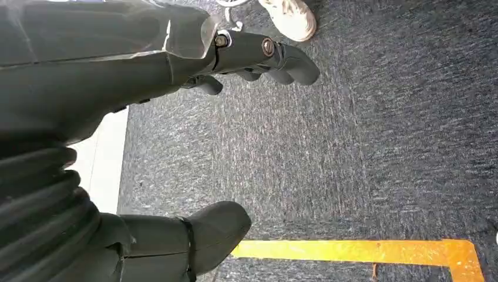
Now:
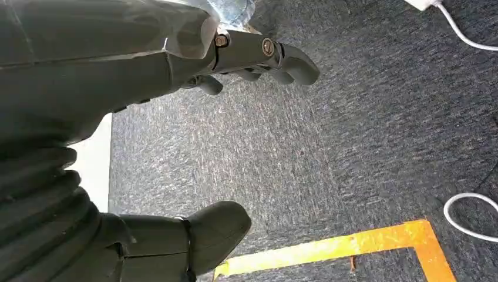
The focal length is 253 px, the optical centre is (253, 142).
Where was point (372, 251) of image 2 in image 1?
[399, 263]
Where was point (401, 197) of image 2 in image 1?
[443, 212]
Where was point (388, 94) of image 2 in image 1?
[448, 93]
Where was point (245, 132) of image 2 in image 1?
[274, 113]
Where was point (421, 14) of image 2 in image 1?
out of view
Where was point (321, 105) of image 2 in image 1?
[364, 95]
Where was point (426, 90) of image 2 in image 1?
[497, 95]
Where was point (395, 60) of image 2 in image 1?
[465, 55]
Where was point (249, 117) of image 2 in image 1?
[280, 97]
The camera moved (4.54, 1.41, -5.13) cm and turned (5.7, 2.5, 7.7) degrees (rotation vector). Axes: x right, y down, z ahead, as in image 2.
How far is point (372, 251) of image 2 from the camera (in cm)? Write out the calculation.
Same point in image 1: (399, 263)
Lens distortion: small
Without the rotation = (399, 263) rotated by (-5.7, -2.5, -7.7) degrees = (408, 271)
Disparity in x = 408 − 372 = 36 px
Pixels from centre = 408 − 253 = 155 px
Depth = (focal length × move right − pixels from centre × move ahead) / disparity = (253 × 4.54 − 155 × (-5.13)) / 36 = (1148.62 − (-795.15)) / 36 = 1943.77 / 36 = 54.0 cm
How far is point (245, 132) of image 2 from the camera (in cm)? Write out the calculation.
Same point in image 1: (274, 113)
Lens distortion: small
Without the rotation = (274, 113) rotated by (-5.7, -2.5, -7.7) degrees = (260, 136)
Disparity in x = 260 − 245 = 15 px
Pixels from centre = 260 − 253 = 7 px
Depth = (focal length × move right − pixels from centre × move ahead) / disparity = (253 × 4.54 − 7 × (-5.13)) / 15 = (1148.62 − (-35.91)) / 15 = 1184.53 / 15 = 79.0 cm
